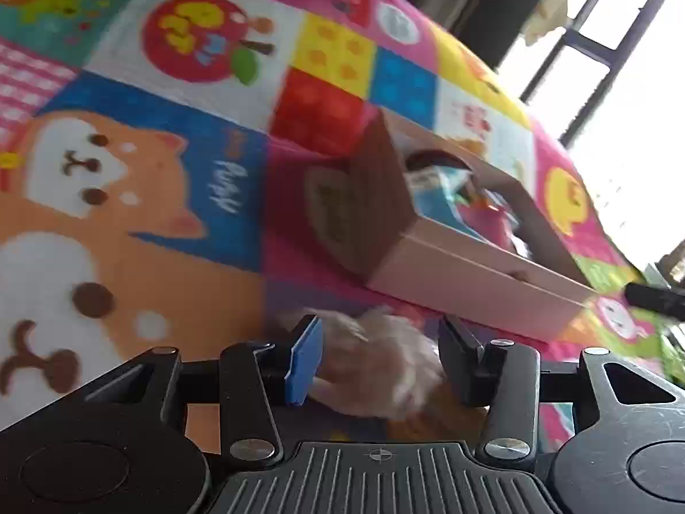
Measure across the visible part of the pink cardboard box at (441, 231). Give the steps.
True size ~ 23.4 cm
Endpoints: (351, 183), (583, 306)
Size in the image = sqrt((583 - 351)**2 + (306 - 183)**2) = 263 px
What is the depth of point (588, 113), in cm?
259.4
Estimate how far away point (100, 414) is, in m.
0.060
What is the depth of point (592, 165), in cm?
260.8
